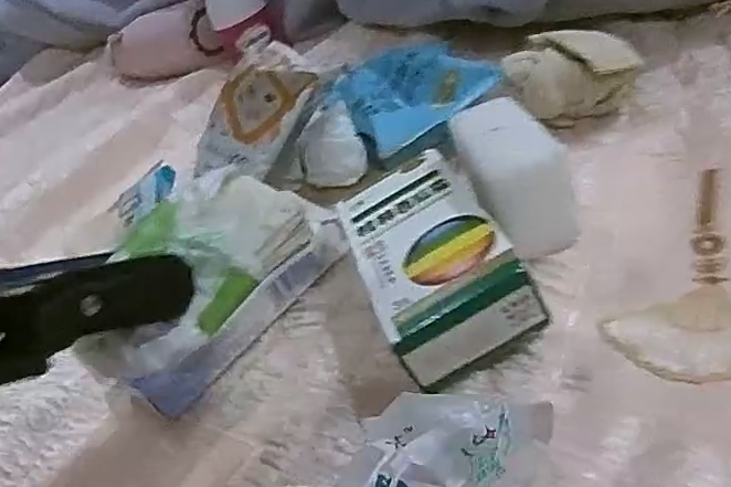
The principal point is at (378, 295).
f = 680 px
(1) camera frame is x right, y down, z forward. where is the blue wrapper, in millimeters?
Solution: (9, -138, 354)
